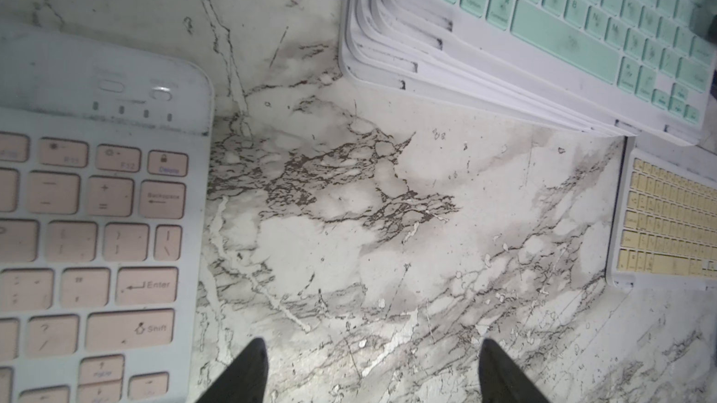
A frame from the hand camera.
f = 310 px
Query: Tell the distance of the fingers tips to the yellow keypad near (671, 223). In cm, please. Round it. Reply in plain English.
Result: Straight-line range from the fingertips to the yellow keypad near (671, 223): 40 cm.
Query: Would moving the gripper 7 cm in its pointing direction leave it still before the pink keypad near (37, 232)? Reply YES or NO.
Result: NO
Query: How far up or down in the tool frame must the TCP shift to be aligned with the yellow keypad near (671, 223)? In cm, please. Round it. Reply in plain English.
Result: The up/down move of the end effector in its own frame that lines it up with the yellow keypad near (671, 223) is 10 cm down.
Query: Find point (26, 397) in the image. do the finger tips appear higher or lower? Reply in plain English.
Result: The finger tips are higher in the image.
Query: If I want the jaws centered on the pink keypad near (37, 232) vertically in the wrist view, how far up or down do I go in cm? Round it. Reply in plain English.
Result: Measured in the wrist cam image, the pink keypad near (37, 232)'s vertical distance from the end effector's aim line is 2 cm up.
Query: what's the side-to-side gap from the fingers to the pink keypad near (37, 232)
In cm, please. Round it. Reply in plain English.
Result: The left/right displacement of the pink keypad near (37, 232) relative to the tool tip is 12 cm to the left.
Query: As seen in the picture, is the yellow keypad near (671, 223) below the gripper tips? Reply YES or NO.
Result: NO.
